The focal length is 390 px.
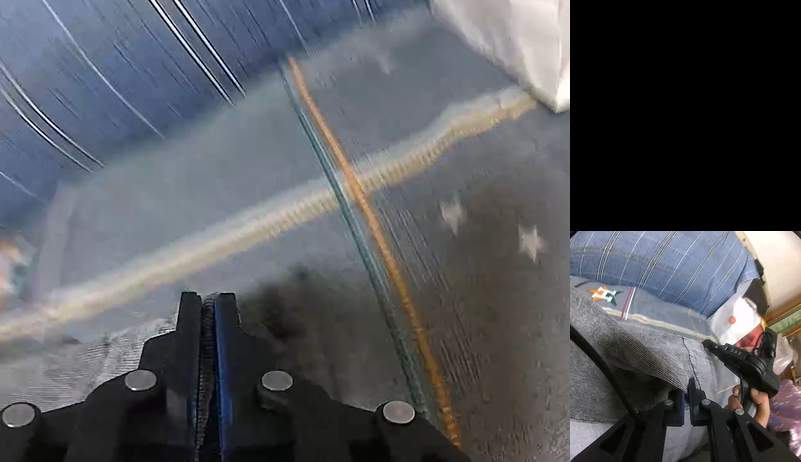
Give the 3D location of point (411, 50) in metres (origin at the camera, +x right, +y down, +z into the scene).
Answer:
(0.101, -0.131, 0.263)

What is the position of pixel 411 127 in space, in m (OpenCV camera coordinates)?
(0.079, -0.060, 0.224)

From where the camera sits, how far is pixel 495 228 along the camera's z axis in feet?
0.570

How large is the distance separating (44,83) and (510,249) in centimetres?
34.1

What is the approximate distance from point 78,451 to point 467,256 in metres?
0.173

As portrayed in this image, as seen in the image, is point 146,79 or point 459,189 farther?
point 146,79

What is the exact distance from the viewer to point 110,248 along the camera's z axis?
0.254 metres

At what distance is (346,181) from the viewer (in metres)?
0.219

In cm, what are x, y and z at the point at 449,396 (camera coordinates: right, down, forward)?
(7.3, 7.0, 14.6)

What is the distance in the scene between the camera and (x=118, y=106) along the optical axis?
289 mm

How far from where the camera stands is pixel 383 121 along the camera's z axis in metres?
0.235

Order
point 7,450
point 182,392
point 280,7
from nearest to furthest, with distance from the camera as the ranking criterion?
point 7,450 → point 182,392 → point 280,7

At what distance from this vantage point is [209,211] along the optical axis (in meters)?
0.241

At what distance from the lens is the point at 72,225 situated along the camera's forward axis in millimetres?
288

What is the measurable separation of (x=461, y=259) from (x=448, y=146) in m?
0.069

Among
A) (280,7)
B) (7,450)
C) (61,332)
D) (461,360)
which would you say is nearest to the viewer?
(7,450)

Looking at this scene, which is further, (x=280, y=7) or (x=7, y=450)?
(x=280, y=7)

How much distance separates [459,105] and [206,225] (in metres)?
0.175

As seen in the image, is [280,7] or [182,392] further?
[280,7]

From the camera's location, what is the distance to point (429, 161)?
0.675 ft

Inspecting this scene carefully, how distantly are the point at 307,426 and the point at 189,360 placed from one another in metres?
0.033

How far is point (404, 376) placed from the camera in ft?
0.516

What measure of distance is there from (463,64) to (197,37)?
0.650 feet
